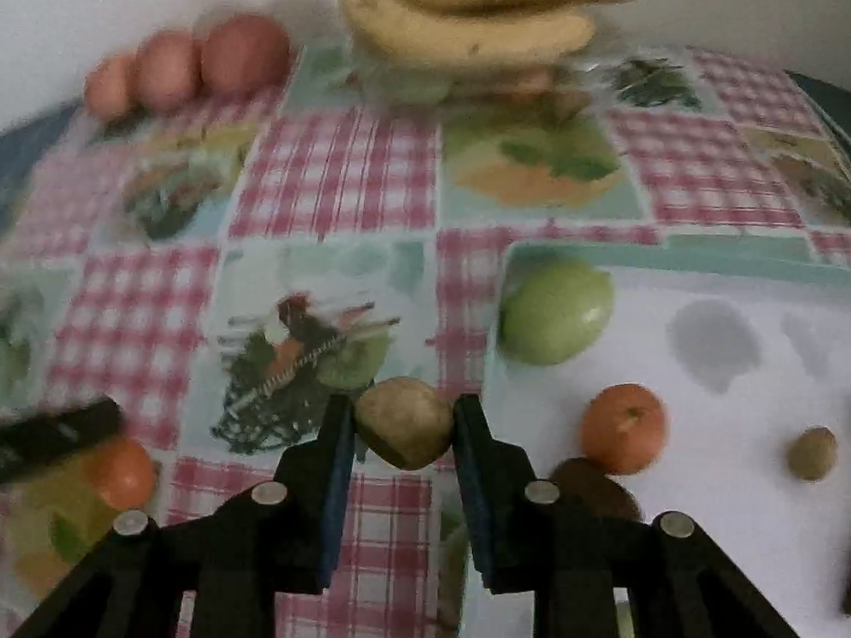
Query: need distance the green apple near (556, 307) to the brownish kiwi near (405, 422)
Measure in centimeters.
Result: 8.8
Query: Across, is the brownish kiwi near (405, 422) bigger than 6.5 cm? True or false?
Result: False
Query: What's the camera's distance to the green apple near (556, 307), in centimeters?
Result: 17.0
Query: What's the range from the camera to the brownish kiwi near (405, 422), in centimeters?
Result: 11.1
